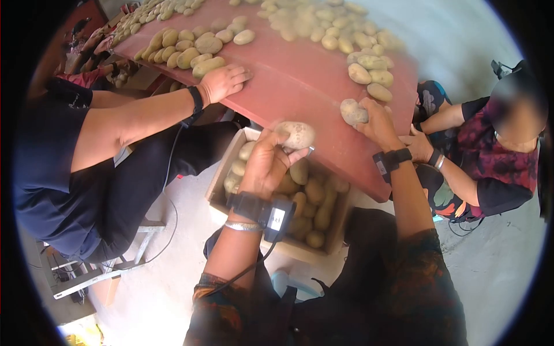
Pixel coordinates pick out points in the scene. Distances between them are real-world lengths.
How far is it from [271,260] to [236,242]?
1.727 ft

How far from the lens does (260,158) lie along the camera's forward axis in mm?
263

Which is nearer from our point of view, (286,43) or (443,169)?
(443,169)

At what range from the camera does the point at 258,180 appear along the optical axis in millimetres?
267

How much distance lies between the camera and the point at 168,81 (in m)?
0.621

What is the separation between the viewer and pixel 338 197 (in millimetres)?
580

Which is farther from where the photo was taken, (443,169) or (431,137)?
(431,137)

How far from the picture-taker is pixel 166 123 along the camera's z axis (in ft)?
0.966

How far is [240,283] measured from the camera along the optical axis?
0.778ft

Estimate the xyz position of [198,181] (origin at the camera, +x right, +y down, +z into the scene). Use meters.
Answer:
(-0.395, 0.013, 0.775)

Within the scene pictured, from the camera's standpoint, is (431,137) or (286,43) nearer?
(286,43)

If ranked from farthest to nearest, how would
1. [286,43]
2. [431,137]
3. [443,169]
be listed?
[431,137] → [286,43] → [443,169]

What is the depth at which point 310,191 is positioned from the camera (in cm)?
55.0

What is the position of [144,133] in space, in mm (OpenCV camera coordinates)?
(-262, -85, 254)

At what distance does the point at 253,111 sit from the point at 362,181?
30.1 centimetres

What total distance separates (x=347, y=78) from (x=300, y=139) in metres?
0.325

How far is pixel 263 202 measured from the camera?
0.271 metres

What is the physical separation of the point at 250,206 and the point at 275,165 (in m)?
0.084

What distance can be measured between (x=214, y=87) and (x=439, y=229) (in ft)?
4.406

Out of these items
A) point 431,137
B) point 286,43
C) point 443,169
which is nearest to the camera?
point 443,169

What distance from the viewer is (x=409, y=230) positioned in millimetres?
249

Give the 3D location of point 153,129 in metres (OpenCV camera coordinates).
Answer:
(-0.249, -0.095, 0.267)

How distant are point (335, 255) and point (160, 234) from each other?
0.798 metres
